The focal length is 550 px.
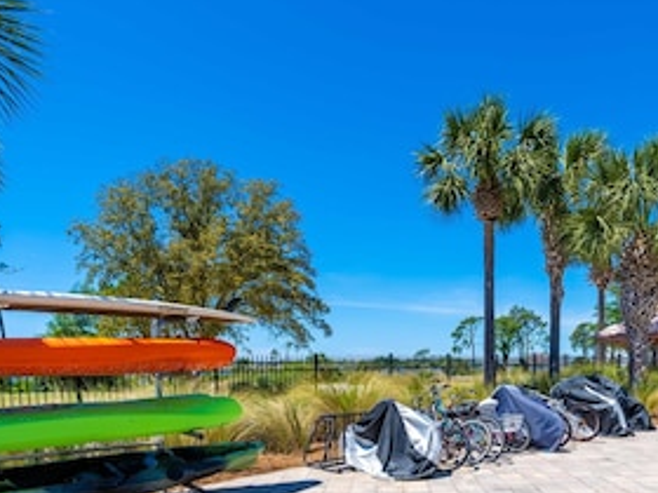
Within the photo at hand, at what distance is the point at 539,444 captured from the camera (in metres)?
7.99

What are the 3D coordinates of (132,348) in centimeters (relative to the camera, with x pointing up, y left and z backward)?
(-104, 183, -541)

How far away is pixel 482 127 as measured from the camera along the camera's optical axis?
45.5ft

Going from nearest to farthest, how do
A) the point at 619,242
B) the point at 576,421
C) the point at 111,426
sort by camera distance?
the point at 111,426 → the point at 576,421 → the point at 619,242

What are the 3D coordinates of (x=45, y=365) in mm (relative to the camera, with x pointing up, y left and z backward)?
(-1107, 2436, -5047)

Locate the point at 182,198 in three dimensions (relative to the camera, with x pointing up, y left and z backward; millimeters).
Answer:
(1225, 4323, -18082)

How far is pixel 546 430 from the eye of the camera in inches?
314

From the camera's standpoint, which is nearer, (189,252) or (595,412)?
(595,412)

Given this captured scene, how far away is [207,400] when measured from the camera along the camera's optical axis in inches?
237

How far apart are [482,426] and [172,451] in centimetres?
404

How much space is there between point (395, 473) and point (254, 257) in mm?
11613

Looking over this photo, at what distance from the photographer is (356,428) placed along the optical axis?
6.99 m

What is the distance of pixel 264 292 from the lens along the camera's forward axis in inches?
716

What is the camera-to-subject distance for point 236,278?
55.8 ft

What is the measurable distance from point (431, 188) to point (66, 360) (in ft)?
35.8

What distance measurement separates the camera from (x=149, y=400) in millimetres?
5877

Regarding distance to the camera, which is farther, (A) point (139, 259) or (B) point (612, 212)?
(A) point (139, 259)

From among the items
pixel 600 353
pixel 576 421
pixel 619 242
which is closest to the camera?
pixel 576 421

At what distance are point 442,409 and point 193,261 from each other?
10818 millimetres

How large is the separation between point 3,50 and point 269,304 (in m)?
13.2

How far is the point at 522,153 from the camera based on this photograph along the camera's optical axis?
44.5 ft

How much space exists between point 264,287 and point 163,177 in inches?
176

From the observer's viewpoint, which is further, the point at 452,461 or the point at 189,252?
the point at 189,252
